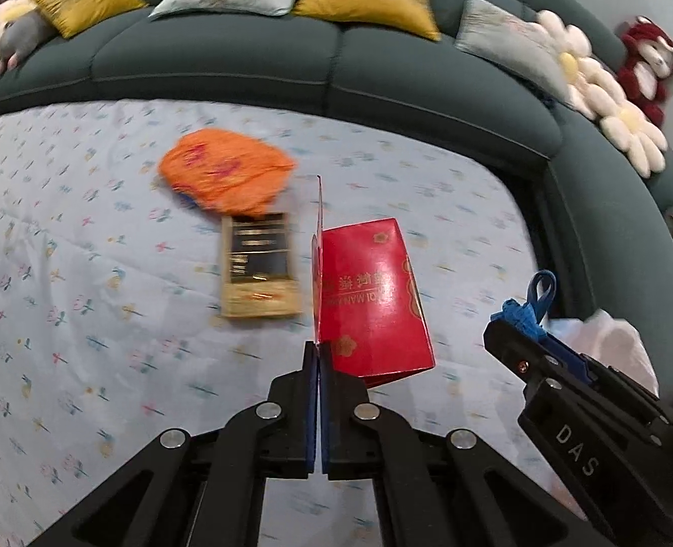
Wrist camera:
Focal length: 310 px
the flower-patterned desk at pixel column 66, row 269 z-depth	0.204 m
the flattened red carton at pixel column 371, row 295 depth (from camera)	0.155 m
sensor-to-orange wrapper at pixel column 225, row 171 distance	0.261 m
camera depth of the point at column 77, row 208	0.234 m
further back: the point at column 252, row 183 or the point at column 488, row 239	The point at column 488, row 239
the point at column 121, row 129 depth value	0.295 m
